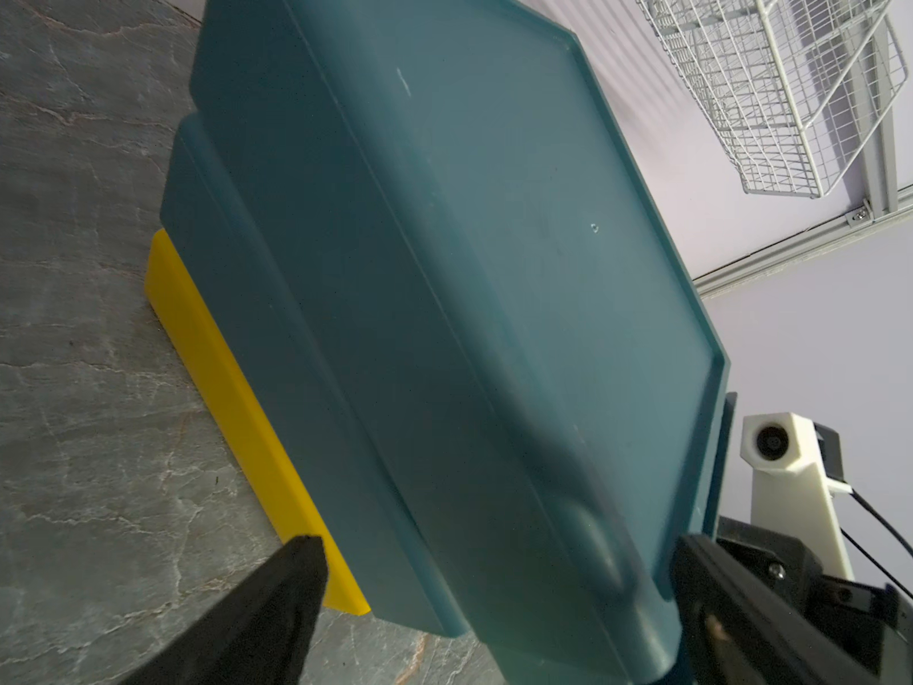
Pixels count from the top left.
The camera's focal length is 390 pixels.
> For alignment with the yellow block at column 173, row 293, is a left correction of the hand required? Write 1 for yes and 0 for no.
1
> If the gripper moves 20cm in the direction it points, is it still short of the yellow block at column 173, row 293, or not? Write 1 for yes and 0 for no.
0
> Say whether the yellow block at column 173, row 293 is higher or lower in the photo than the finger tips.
higher
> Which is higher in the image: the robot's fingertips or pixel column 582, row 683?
the robot's fingertips
